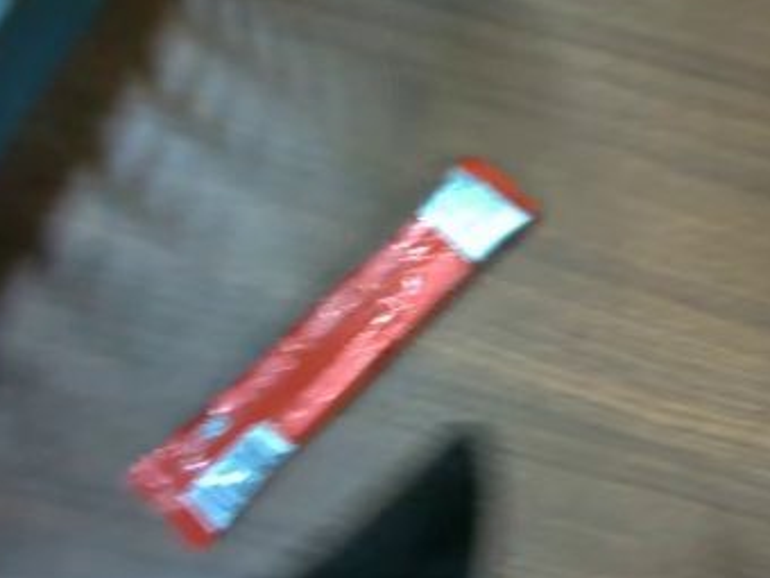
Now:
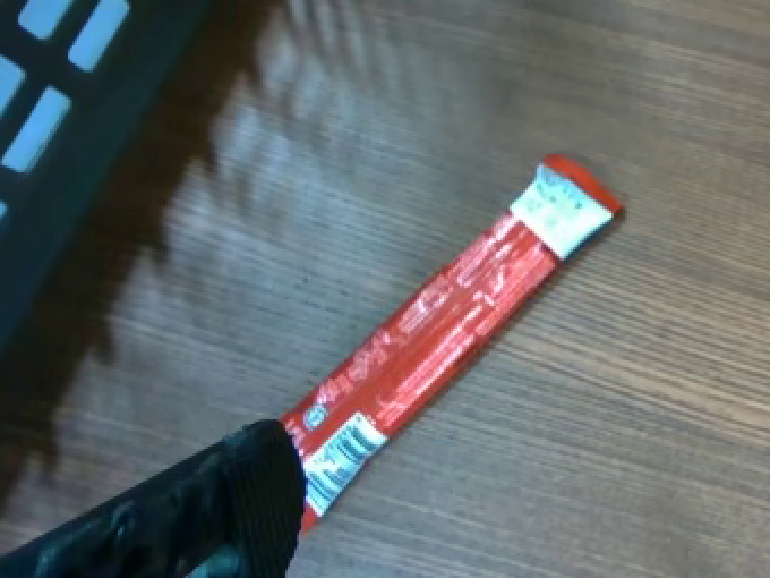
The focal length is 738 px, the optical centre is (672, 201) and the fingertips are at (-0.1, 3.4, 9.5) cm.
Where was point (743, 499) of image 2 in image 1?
[657, 497]
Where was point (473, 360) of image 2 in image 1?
[385, 366]
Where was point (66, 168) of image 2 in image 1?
out of view
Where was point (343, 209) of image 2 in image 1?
[247, 213]
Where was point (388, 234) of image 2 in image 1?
[297, 238]
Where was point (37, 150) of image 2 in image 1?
out of view
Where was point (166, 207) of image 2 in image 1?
[49, 213]
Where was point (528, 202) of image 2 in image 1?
[443, 206]
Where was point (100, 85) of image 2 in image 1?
out of view
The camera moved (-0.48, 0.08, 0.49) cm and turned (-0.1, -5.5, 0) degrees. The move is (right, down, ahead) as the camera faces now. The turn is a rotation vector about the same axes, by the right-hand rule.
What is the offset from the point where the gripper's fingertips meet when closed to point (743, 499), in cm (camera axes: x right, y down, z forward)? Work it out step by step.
In image 1: (657, 497)
Lens distortion: small
With the camera's turn undone = (657, 497) rotated by (0.1, 5.5, 0) degrees = (728, 496)
Disparity in x = 728 - 743 = -15 px
Pixels from centre = 728 - 672 = 56 px
Depth = (focal length × move right - pixels from centre × move ahead) / disparity = (738 × (-0.48) - 56 × 0.49) / (-15) = (-354.24 - 27.44) / (-15) = -381.68 / (-15) = 25.4 cm
Right of the camera = (x - centre x) × depth / focal length = (743 - 672) × 25.4 / 738 = 2.4 cm
Down from the camera = (y - centre y) × depth / focal length = (499 - 201) × 25.4 / 738 = 10.3 cm
Offset = (right, down, depth) - fingertips = (2.4, 10.3, 25.4) - (-0.1, 3.4, 9.5) = (2.5, 6.9, 15.9) cm
If I closed now, would that point be between the fingertips? no
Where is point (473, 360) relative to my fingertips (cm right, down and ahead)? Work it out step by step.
In image 1: (385, 366)
Lens distortion: small
With the camera's turn undone = (385, 366) rotated by (0.1, 5.5, 0) degrees = (464, 359)
Disparity in x = 464 - 473 = -9 px, too small to triangulate
Estimated depth ≈ 26.1 cm
Right of the camera = (x - centre x) × depth / focal length = (473 - 672) × 26.1 / 738 = -7.0 cm
Down from the camera = (y - centre y) × depth / focal length = (360 - 201) × 26.1 / 738 = 5.6 cm
Offset = (right, down, depth) - fingertips = (-7.0, 5.6, 26.1) - (-0.1, 3.4, 9.5) = (-6.9, 2.2, 16.6) cm
If I closed now, would that point be between the fingertips? no
